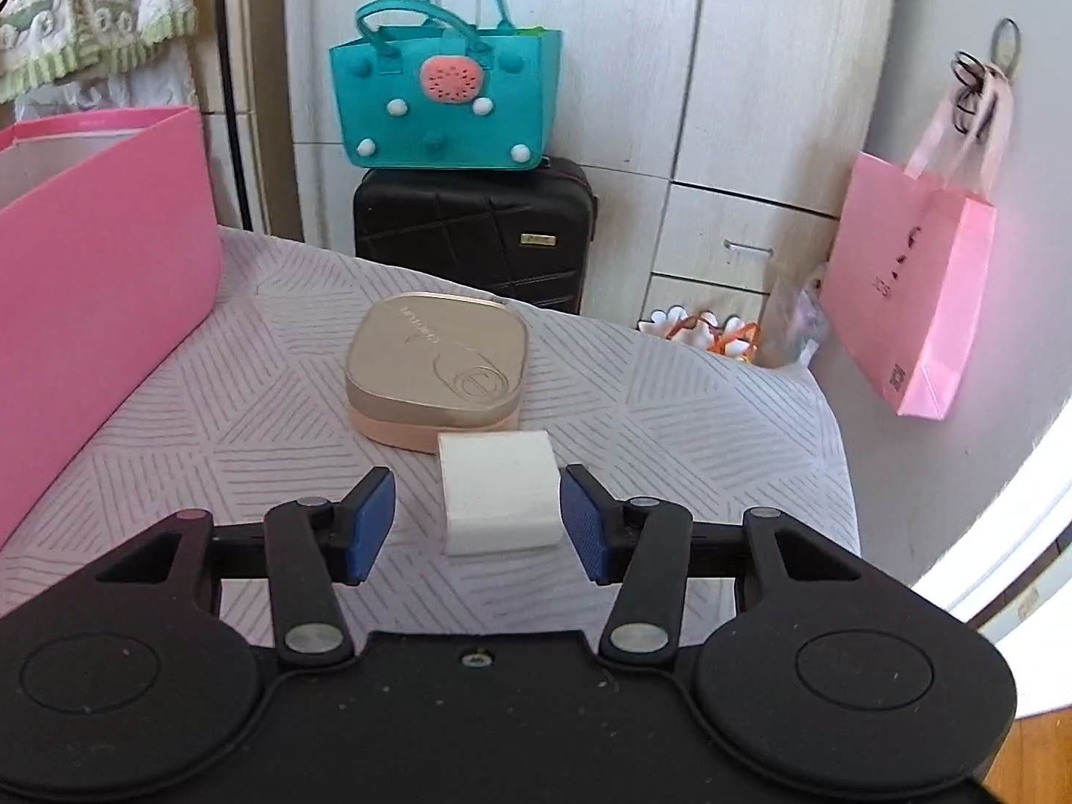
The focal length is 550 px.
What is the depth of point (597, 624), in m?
0.159
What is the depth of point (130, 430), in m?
0.207
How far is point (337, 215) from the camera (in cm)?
106.3
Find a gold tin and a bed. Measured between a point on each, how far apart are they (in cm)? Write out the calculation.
Gold tin: at (437, 366), depth ≈ 21.5 cm
Bed: at (667, 421), depth ≈ 23.3 cm
Offset across the image ≈ 10.3 cm
Depth offset = 23.3 − 21.5 = 1.8 cm
Straight-line distance = √(offset across the image² + depth offset²) = √(10.3² + 1.8²) = 10.5 cm
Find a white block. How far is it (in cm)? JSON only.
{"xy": [497, 491], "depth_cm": 17.6}
